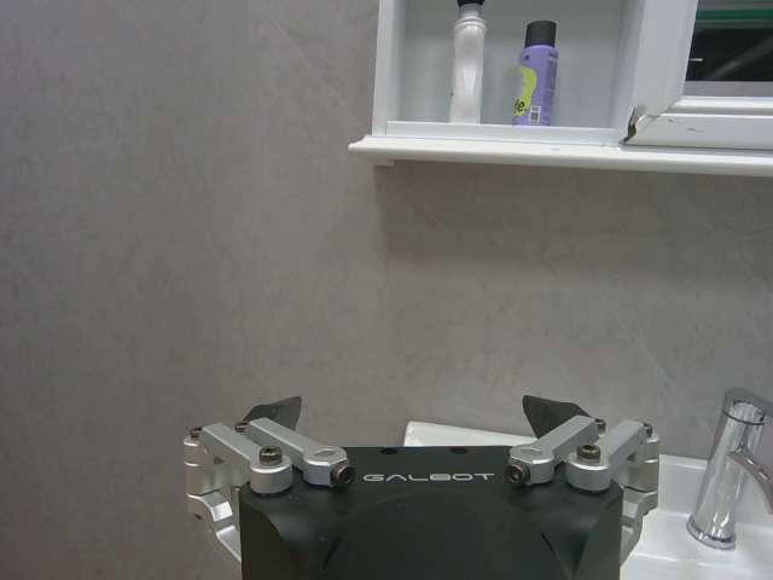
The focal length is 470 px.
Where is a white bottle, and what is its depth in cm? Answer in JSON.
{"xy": [470, 62], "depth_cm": 54.7}
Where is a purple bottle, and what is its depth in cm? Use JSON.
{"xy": [532, 73], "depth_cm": 53.9}
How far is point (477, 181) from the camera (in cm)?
62.8
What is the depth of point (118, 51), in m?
0.68
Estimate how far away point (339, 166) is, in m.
0.66
